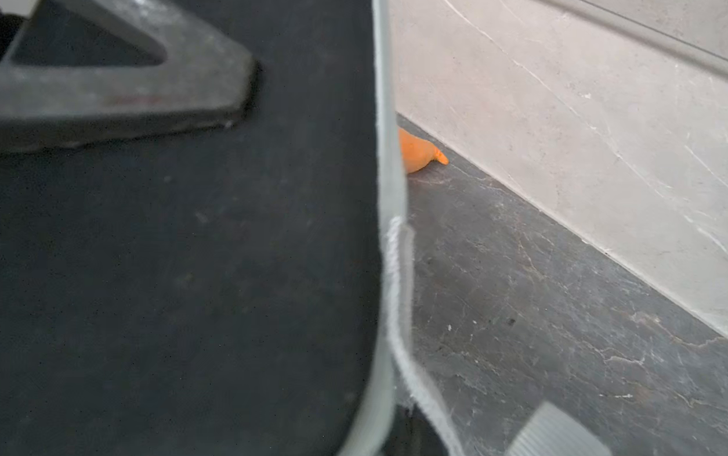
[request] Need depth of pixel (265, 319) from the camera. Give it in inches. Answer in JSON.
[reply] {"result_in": 2.7}
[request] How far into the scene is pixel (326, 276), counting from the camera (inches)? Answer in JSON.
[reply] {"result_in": 2.9}
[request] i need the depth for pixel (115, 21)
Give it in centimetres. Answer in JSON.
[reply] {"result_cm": 8.2}
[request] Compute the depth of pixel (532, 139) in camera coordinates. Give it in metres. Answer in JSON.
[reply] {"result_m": 0.466}
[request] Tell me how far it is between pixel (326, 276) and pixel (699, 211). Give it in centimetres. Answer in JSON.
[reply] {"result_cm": 46.2}
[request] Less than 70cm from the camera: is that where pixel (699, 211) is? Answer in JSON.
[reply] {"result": true}
